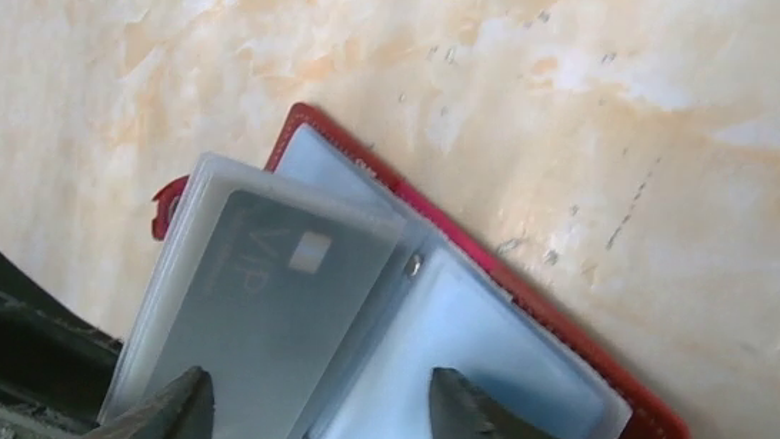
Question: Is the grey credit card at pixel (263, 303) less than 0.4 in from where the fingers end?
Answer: No.

